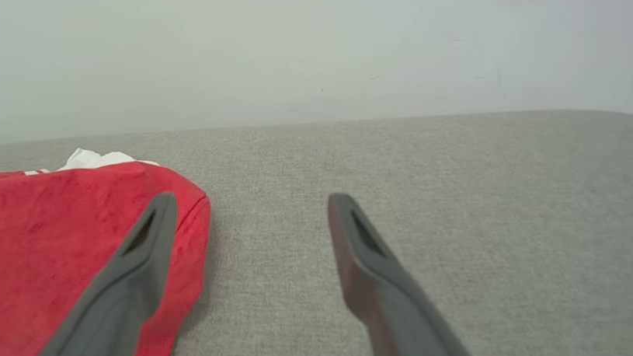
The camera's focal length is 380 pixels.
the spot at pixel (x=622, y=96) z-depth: 22.9 inches.
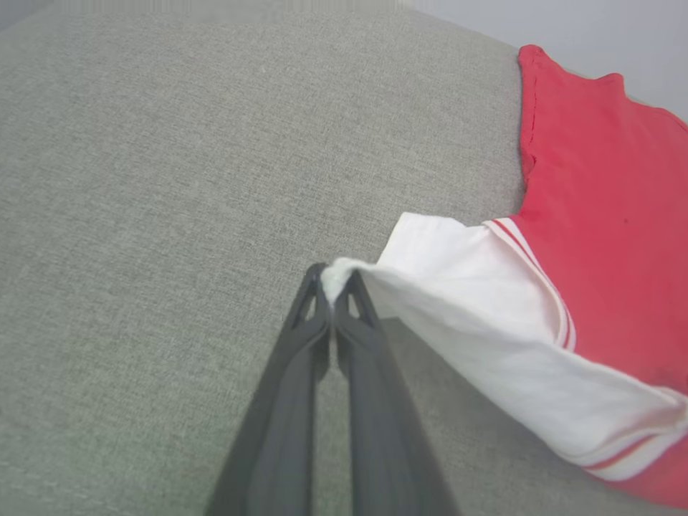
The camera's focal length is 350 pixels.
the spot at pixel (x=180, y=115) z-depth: 8.0 inches.
